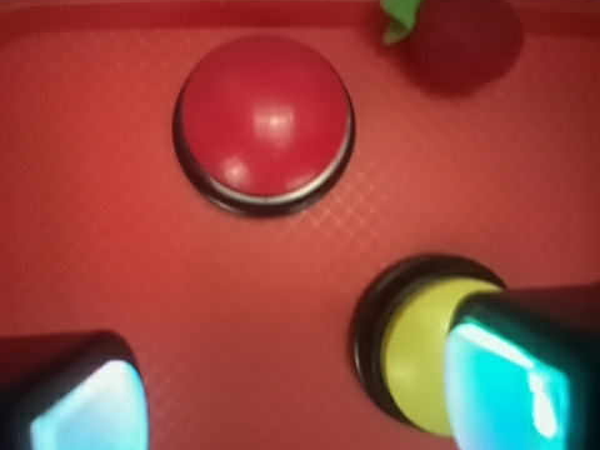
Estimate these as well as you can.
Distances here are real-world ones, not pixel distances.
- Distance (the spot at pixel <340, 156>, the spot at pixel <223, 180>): 5 cm.
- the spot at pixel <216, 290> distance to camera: 20 cm.
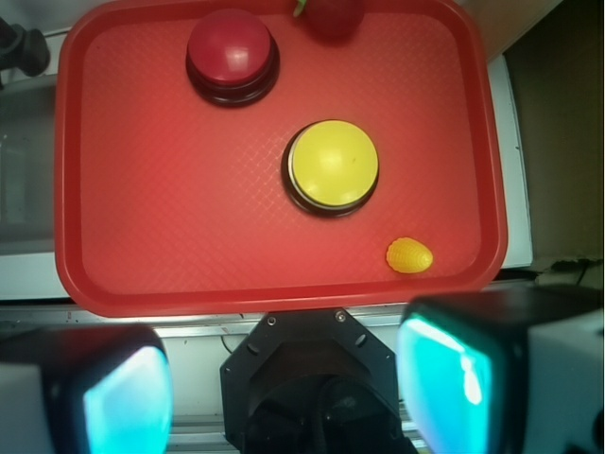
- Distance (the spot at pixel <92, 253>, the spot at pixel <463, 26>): 42 cm.
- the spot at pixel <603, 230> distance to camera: 22 cm.
